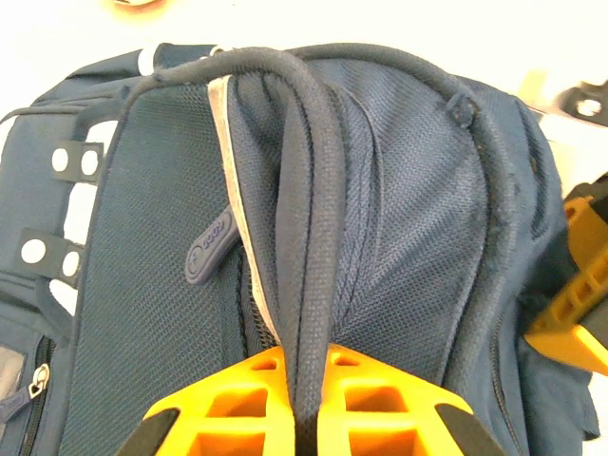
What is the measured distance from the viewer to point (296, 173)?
76 mm

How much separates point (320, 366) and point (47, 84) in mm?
474

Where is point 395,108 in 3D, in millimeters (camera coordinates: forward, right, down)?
(103, 27, -32)

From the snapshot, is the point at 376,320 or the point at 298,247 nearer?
the point at 298,247

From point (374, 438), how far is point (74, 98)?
1.036 ft

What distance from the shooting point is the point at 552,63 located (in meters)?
0.333

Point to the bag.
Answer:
(142, 237)

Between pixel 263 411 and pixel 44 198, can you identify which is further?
pixel 44 198

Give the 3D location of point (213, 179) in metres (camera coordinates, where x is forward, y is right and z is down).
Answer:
(0.125, -0.029, -0.016)

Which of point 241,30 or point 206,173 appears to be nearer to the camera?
point 206,173

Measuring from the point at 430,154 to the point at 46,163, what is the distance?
28.1 centimetres

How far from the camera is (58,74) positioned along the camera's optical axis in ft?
1.324

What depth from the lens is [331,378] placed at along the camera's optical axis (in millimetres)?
72

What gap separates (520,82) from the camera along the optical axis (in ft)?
1.085

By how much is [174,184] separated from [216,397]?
0.278 feet

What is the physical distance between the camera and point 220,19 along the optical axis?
402mm

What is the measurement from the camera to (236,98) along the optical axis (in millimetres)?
98

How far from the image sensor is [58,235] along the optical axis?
26.4 centimetres
